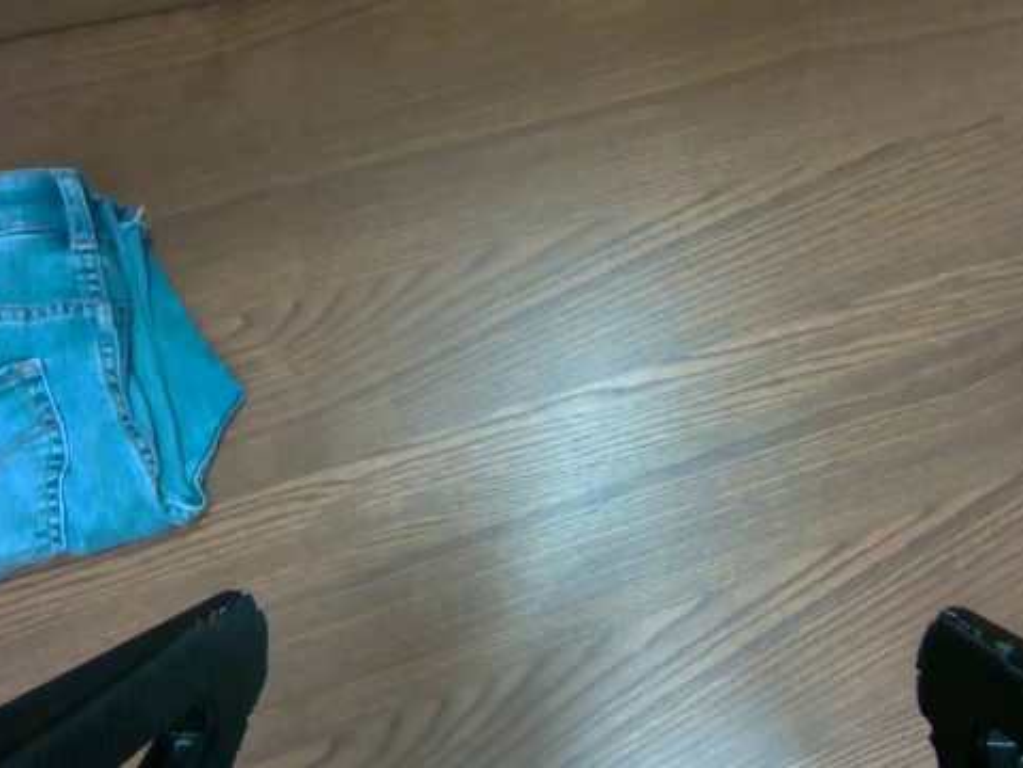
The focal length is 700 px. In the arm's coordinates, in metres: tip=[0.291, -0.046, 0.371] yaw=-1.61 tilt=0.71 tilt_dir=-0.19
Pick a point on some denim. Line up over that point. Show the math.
Denim: at (75, 391)
Spot straight below the gripper: (517, 574)
Offset right in the image ≈ -0.265 m
Offset up in the image ≈ 0.102 m
Image right, in the arm's axes = (cos(yaw), sin(yaw)) = (cos(-1.61), sin(-1.61)) = (-0.039, -0.999)
Image up, in the arm's axes = (-sin(yaw), cos(yaw)) = (0.999, -0.039)
Move = offset right × image right + offset up × image up = -0.265 × (-0.039, -0.999) + 0.102 × (0.999, -0.039) = (0.112, 0.261) m
New position = tip + move = (0.291, -0.046) + (0.112, 0.261) = (0.403, 0.215) m
Distance to move = √(0.112² + 0.261²) = 0.284 m
Lined up to begin with (within 0.02 m)? 0.284 ≥ 0.02, so no
